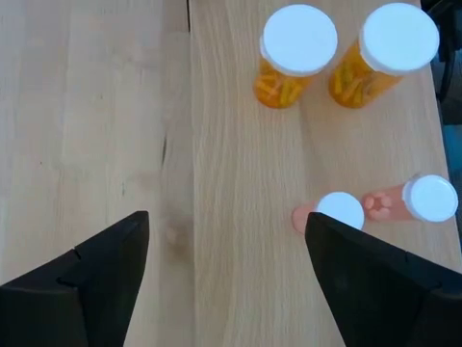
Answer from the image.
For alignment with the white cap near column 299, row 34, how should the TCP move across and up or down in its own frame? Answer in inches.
It's 2.0in right and 2.8in up.
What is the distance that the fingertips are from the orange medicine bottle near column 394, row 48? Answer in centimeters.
Roughly 16.1cm.
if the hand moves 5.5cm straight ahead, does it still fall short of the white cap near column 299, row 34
Yes
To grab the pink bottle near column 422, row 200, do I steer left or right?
Right, that's it.
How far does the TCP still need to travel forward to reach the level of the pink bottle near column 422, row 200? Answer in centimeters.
Roughly 6.2cm ahead of the tips.
